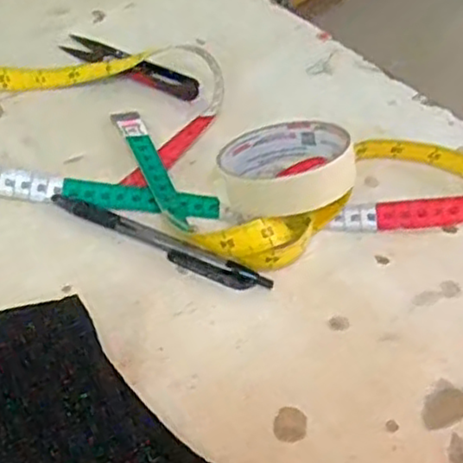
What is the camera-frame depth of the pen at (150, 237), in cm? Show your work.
Edges: (50, 199), (266, 288)
True span parallel to the image plane ≈ 14.0 cm
Span in the image = √((266 − 50)² + (288 − 199)²) = 234 px
Focal length ≈ 700 px
Depth = focal length × true span / span in the image = 700 × 14.0 / 234 = 41.9 cm
